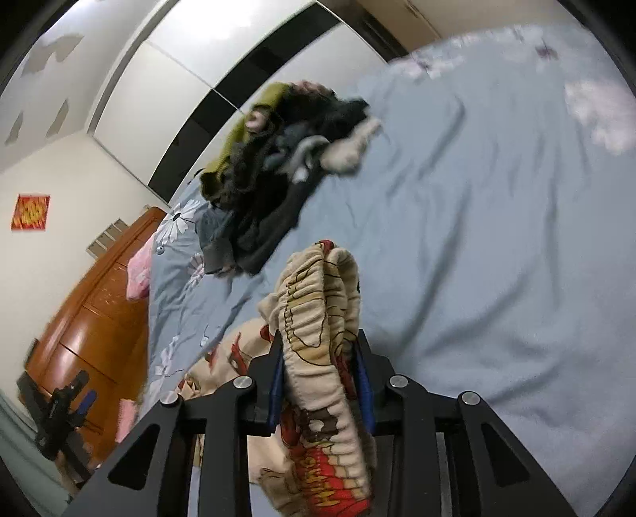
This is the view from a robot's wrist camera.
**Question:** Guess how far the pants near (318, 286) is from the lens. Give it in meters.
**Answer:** 0.105 m or so.

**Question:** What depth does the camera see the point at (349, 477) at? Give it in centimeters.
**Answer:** Somewhere near 6.5 cm.

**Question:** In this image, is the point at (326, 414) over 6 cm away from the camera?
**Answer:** Yep

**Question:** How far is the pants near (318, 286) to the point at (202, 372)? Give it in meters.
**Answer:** Straight line: 0.247 m.

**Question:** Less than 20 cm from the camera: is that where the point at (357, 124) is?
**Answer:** Nope

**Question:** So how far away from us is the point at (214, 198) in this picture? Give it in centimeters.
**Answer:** I'd say 48.2 cm.

